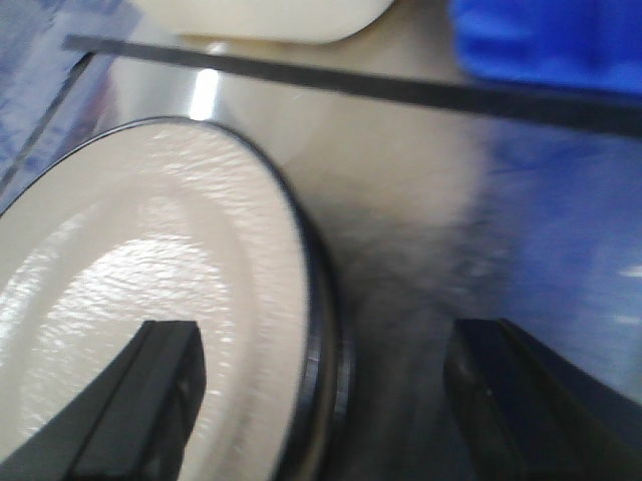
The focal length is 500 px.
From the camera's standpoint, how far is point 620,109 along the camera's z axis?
0.736 feet

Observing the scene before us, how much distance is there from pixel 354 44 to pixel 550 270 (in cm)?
18.0

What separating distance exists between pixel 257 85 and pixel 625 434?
0.30 m

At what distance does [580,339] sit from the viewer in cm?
19.7

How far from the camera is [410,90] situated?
0.905 ft

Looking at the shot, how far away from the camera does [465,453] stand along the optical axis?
19.7 centimetres

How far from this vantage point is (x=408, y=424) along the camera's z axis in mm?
211

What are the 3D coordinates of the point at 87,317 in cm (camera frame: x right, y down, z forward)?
(-11.6, 4.6, 24.7)

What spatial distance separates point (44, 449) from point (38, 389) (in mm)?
203

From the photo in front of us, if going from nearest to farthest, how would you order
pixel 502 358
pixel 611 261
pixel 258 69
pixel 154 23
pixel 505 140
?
pixel 502 358
pixel 611 261
pixel 505 140
pixel 258 69
pixel 154 23

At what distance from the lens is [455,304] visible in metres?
0.22

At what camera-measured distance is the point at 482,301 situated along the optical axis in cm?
21.8

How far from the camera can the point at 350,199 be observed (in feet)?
0.87

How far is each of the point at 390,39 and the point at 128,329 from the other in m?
0.22

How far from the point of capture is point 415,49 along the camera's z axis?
28.5 centimetres

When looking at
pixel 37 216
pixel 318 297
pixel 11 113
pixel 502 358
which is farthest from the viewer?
pixel 11 113

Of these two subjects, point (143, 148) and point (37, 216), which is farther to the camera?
point (37, 216)

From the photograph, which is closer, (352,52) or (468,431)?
(468,431)

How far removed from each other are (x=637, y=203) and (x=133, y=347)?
8.07 inches

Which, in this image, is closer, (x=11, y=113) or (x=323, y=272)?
(x=323, y=272)

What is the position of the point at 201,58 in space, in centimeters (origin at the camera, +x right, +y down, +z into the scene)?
(-9.0, -12.7, 37.3)

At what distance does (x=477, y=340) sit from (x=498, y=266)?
0.430 ft

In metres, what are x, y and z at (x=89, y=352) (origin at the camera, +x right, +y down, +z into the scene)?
(-0.111, 0.061, 0.238)
